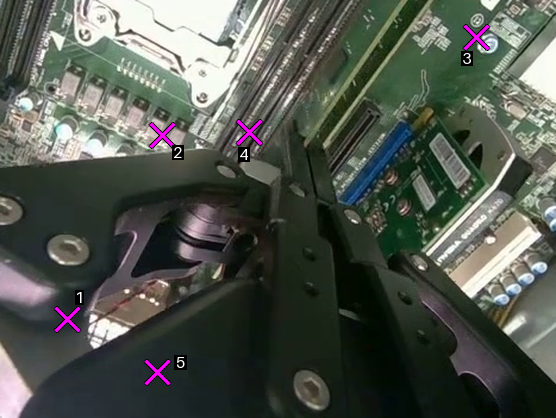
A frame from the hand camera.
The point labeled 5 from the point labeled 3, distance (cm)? 18.8 cm
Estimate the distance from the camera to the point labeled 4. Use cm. 22.0 cm
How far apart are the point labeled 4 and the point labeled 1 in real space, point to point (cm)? 15.9 cm
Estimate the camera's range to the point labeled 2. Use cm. 22.1 cm
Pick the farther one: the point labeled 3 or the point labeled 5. the point labeled 3
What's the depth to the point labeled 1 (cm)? 7.1 cm
